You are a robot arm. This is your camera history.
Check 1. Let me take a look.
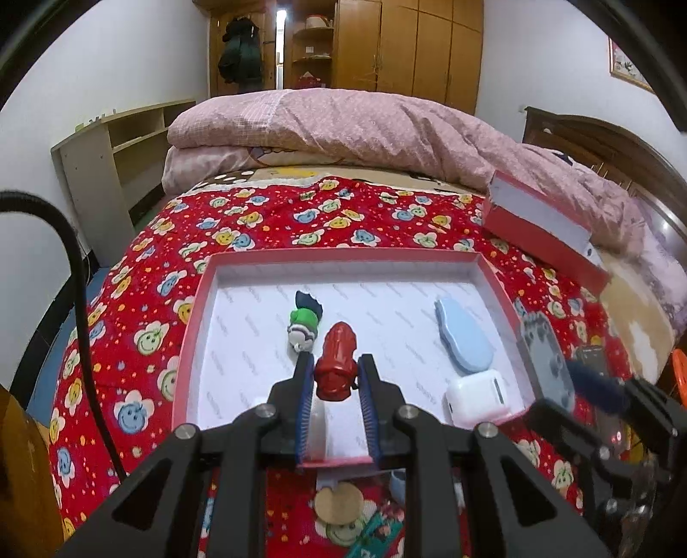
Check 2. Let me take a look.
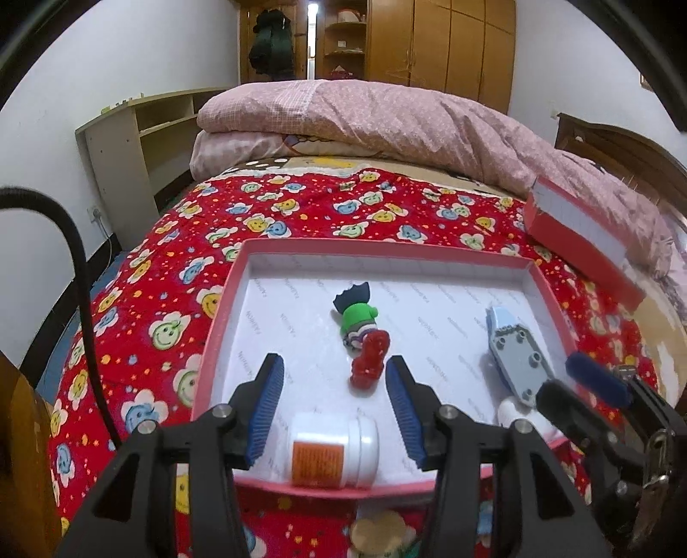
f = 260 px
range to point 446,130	52.2 centimetres
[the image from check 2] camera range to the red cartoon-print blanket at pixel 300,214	31.7 centimetres
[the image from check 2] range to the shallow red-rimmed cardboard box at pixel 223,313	16.7 centimetres
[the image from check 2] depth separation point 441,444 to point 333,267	15.7 centimetres
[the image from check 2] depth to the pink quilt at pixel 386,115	53.6 centimetres
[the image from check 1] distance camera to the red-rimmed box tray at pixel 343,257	24.6 centimetres
